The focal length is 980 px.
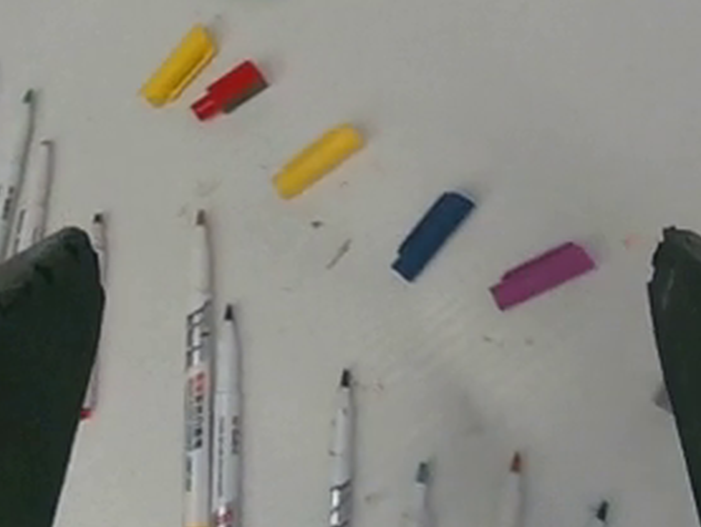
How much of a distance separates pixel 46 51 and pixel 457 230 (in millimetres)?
215

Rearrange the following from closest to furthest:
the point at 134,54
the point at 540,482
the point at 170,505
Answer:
1. the point at 540,482
2. the point at 170,505
3. the point at 134,54

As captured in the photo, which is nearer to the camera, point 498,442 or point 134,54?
point 498,442

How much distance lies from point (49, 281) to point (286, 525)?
0.29m

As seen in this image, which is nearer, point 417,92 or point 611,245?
point 611,245

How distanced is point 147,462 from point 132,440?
0.01 metres

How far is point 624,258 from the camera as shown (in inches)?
15.43

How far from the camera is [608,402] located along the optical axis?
1.263ft

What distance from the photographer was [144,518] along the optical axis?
416mm

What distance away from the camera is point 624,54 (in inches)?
15.91

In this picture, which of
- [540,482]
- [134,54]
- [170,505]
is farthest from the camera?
[134,54]

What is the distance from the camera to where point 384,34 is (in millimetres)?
428

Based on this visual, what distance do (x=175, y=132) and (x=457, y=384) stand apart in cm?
16.7

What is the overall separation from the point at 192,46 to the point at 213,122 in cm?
3.5

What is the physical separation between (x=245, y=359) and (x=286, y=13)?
15.5 cm

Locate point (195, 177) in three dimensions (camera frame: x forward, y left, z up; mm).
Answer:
(436, 68, 39)

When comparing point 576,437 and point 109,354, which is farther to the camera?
point 109,354

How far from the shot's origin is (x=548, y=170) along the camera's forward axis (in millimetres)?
404

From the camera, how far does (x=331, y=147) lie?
0.41 meters

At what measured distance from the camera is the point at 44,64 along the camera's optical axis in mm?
461

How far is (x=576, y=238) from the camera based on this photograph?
397 millimetres

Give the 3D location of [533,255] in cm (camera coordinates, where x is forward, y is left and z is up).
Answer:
(40.0, -7.4, 0.4)

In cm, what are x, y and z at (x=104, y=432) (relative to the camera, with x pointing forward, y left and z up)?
(42.6, 10.2, -6.9)
